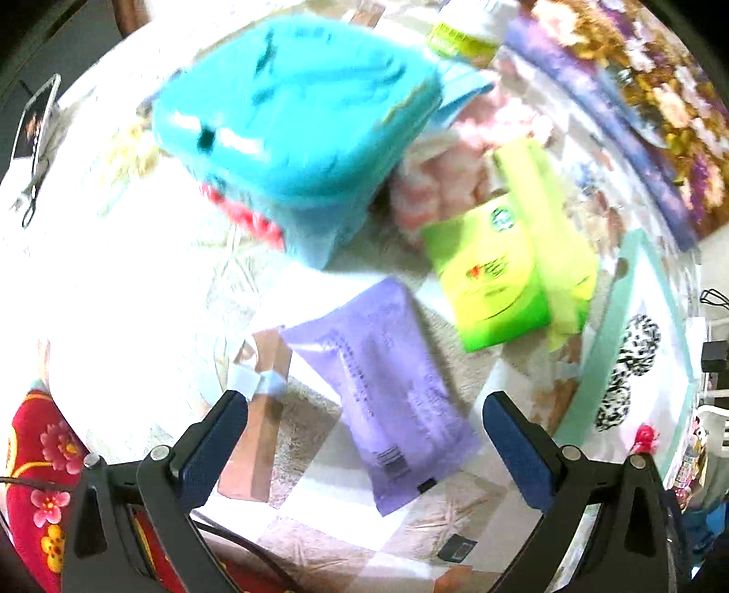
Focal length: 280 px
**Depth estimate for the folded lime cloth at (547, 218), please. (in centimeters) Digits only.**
11.3

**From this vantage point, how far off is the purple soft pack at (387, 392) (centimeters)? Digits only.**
11.5

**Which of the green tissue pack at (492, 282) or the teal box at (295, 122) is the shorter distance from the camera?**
teal box

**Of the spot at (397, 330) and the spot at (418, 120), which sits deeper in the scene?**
spot at (397, 330)

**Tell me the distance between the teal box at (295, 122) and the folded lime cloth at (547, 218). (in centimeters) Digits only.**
12.4

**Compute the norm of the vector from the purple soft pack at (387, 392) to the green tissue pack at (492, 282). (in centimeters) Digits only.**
6.7

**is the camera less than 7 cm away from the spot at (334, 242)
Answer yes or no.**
no

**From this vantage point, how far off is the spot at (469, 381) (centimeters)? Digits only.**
14.3

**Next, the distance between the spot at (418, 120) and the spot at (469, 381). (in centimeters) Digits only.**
12.9

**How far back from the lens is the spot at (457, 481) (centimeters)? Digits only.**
13.3

